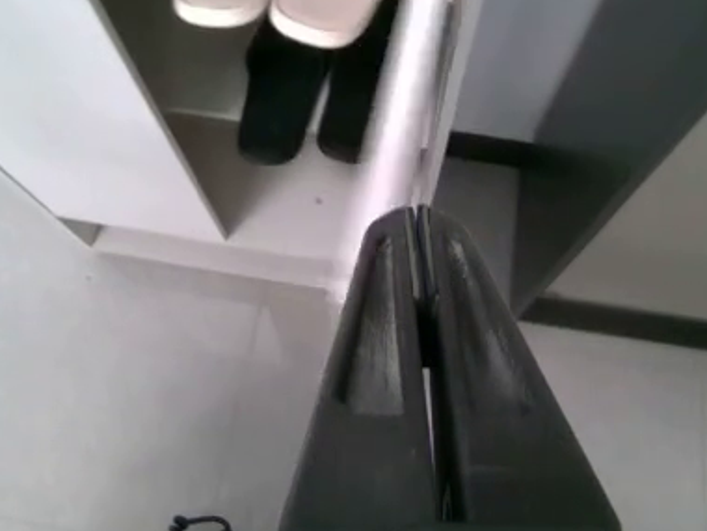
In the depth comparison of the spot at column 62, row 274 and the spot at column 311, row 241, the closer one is the spot at column 311, row 241.
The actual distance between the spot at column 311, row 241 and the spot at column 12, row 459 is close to 64.2 cm.
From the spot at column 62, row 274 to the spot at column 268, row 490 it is 55.4 cm.
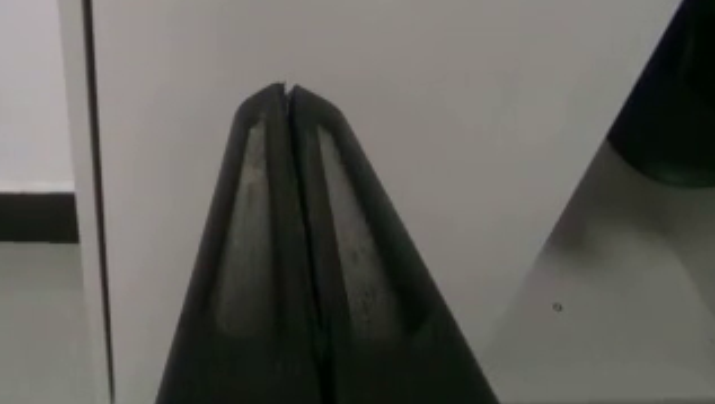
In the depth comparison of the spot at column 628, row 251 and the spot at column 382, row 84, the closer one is the spot at column 382, row 84.
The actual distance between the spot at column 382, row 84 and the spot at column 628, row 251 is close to 44.2 cm.
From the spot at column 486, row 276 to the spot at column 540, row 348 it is 20.7 cm.
